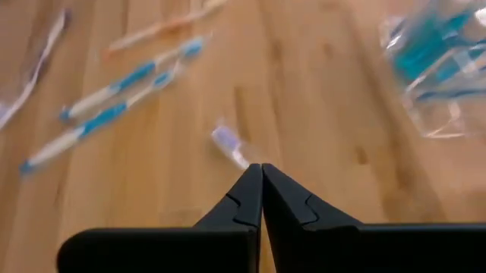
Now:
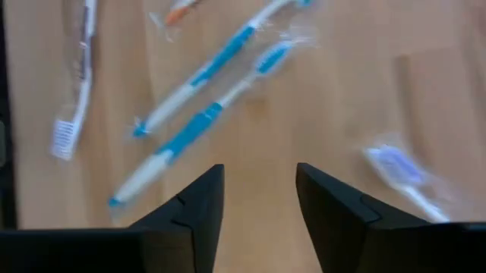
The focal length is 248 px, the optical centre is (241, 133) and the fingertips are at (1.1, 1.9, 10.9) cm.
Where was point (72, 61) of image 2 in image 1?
[24, 71]
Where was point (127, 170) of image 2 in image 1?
[45, 142]
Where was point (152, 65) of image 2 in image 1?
[85, 78]
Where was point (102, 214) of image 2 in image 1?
[12, 176]
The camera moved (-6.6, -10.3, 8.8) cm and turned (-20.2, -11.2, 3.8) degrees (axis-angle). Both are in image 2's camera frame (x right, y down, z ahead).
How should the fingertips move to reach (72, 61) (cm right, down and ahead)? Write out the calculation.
Same point in image 1: (24, 71)
Lens distortion: small
With the camera's turn undone = (24, 71) rotated by (20.2, 11.2, -3.8) degrees = (69, -3)
Disparity in y = -3 - 61 = -64 px
Pixels from centre = -3 - 133 = -136 px
Depth = (focal length * move down - pixels from centre * move ahead) / disparity = (248 * (-10.3) - (-136) * 8.8) / (-64) = (-2554.4 - (-1196.8)) / (-64) = -1357.6 / (-64) = 21.2 cm
Right of the camera ~ -14.7 cm
Down from the camera ~ -6.3 cm
From the fingertips = (right, down, depth) - fingertips = (-14.7, -6.3, 21.2) - (1.1, 1.9, 10.9) = (-15.8, -8.2, 10.3) cm
Between the fingers? no
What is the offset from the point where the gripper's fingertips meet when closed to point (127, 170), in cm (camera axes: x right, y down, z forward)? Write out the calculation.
Same point in image 1: (45, 142)
Lens distortion: small
With the camera's turn undone = (45, 142) rotated by (20.2, 11.2, -3.8) degrees = (107, 67)
Disparity in y = 67 - 170 = -103 px
Pixels from centre = 67 - 133 = -66 px
Depth = (focal length * move down - pixels from centre * move ahead) / disparity = (248 * (-10.3) - (-66) * 8.8) / (-103) = (-2554.4 - (-580.8)) / (-103) = -1973.6 / (-103) = 19.2 cm
Right of the camera = (x - centre x) * depth / focal length = (127 - 241) * 19.2 / 248 = -8.8 cm
Down from the camera = (y - centre y) * depth / focal length = (170 - 133) * 19.2 / 248 = 2.9 cm
From the fingertips = (right, down, depth) - fingertips = (-8.8, 2.9, 19.2) - (1.1, 1.9, 10.9) = (-9.9, 1.0, 8.3) cm
Between the fingers? no
